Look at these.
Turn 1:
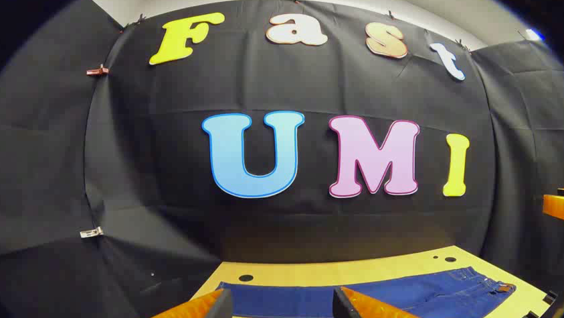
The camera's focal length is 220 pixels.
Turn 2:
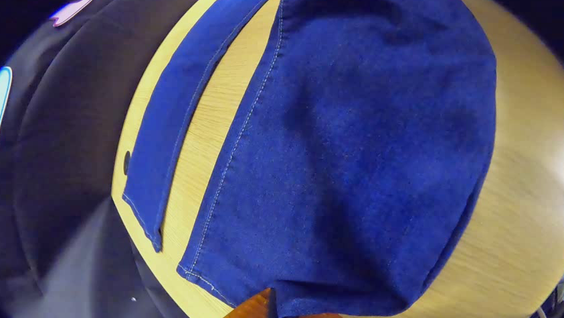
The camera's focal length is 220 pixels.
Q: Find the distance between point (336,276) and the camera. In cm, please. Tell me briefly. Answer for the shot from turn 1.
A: About 64.5 cm from the camera.
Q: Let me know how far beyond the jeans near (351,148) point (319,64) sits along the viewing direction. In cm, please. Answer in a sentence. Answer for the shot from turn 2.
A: That's about 2.2 cm.
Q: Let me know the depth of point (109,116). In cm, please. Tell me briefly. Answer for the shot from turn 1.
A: About 69.4 cm from the camera.
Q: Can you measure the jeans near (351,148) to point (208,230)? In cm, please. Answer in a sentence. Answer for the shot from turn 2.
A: They're about 14.6 cm apart.
